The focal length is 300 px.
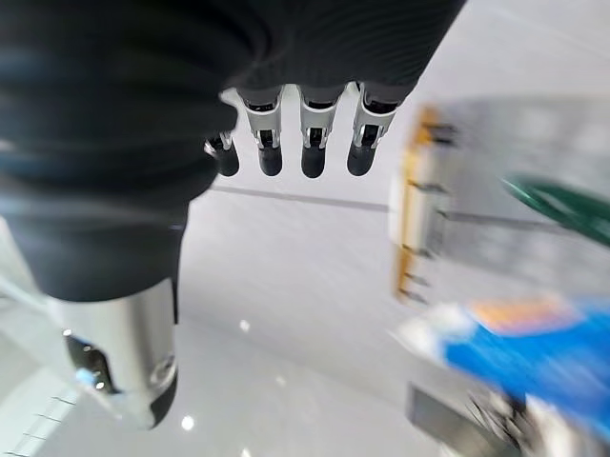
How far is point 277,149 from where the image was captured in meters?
0.184

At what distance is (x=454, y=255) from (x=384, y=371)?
600mm

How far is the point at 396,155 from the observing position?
50.1cm

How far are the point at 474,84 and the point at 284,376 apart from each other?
113.7cm

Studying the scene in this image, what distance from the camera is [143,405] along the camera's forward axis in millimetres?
146

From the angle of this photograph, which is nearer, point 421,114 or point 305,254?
point 421,114

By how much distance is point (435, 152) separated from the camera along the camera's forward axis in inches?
15.23

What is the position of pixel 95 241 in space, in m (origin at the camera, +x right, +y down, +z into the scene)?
(-0.047, -0.001, 0.074)

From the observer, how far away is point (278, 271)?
91.6 centimetres

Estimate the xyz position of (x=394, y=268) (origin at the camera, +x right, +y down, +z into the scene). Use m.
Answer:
(0.236, 0.053, 0.680)

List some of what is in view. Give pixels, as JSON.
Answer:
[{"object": "tube", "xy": [534, 357]}]

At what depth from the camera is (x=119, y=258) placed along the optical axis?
0.260 feet

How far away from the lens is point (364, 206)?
0.605 meters

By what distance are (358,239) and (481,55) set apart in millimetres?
388

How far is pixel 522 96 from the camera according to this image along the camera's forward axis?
36.2cm

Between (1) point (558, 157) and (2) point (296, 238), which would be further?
(2) point (296, 238)

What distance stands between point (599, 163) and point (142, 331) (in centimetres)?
52.4

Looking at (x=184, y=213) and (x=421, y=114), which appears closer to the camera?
(x=184, y=213)
